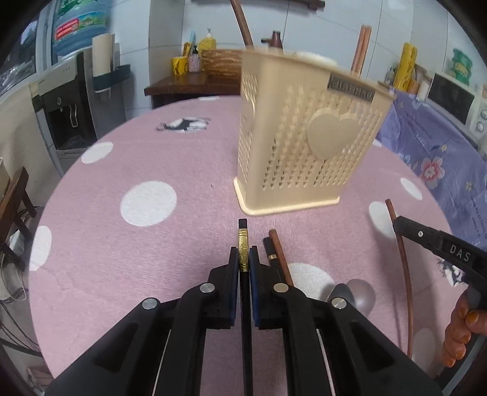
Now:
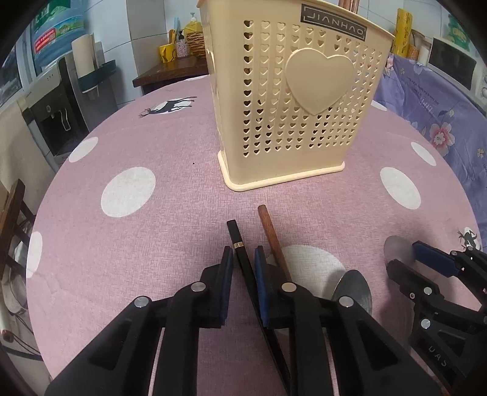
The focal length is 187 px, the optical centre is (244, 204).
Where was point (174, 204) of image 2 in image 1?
[195, 221]
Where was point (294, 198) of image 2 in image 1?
[297, 225]
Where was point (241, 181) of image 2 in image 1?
[255, 208]
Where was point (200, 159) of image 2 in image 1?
[217, 183]
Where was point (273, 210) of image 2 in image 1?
[279, 234]
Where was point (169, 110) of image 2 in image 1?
[185, 128]
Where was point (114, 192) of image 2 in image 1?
[135, 202]
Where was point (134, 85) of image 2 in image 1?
[145, 94]
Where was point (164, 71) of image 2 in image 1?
[175, 84]
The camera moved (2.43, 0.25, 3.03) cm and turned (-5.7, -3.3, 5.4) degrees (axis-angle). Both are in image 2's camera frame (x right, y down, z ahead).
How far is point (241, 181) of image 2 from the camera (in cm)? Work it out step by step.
Match in image 1: (255, 208)
Lens distortion: small
Without the rotation = (255, 208) rotated by (5.7, 3.3, -5.4) degrees = (265, 188)
Disparity in x = 265 - 241 = 24 px
Pixels from centre = 265 - 244 = 21 px
Depth = (focal length · move right - pixels from centre · move ahead) / disparity = (187 · 2.43 - 21 · 3.03) / 24 = (454.41 - 63.63) / 24 = 390.78 / 24 = 16.3 cm
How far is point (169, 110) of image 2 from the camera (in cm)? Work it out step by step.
Match in image 1: (185, 128)
Lens distortion: too large to triangulate
Depth by eye ≈ 27.5 cm
